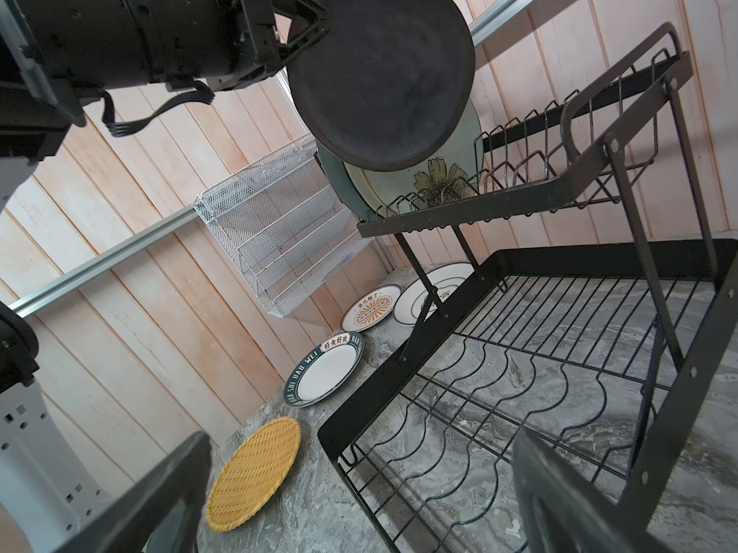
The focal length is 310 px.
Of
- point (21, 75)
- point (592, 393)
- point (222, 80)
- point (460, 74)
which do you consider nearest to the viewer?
point (21, 75)

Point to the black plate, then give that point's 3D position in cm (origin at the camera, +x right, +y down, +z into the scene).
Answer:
(384, 81), at (1.4, -17.2, 29.0)

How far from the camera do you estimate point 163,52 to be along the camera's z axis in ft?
0.597

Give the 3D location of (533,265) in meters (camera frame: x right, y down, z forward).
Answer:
(0.264, -0.018, 0.505)

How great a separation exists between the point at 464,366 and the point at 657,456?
25.2 cm

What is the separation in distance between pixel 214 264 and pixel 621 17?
0.821m

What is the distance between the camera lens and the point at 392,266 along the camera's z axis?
3.320ft

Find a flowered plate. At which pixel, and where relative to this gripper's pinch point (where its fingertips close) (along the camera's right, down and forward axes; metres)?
(442, 179), offset (0.097, -0.166, 0.303)

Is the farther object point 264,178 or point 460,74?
point 264,178

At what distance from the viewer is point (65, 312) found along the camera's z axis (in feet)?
1.930

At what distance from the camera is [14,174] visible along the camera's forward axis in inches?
8.25

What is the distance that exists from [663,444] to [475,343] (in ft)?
0.875

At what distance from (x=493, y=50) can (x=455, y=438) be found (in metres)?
0.552

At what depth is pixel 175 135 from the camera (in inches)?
27.63

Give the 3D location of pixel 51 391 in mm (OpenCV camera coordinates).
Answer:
(-607, 205, 575)

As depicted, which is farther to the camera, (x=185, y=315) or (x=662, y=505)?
(x=185, y=315)

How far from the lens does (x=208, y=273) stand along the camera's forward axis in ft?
2.395

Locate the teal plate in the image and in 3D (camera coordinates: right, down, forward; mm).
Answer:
(336, 177), at (-38, -108, 356)

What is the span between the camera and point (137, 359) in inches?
25.63

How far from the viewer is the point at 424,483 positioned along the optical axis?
0.351m
